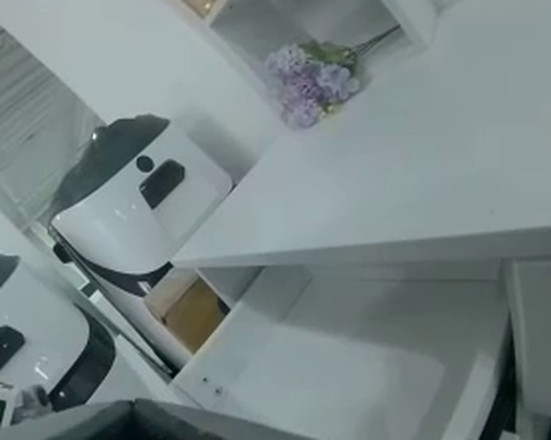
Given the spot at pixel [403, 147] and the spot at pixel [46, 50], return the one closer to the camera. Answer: The spot at pixel [403, 147]
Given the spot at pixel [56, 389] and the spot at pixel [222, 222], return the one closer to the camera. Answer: The spot at pixel [222, 222]
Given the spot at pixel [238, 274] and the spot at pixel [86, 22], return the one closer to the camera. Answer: The spot at pixel [238, 274]
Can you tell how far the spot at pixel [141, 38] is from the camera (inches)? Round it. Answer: 36 inches
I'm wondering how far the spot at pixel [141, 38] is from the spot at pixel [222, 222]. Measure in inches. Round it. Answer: 35 inches
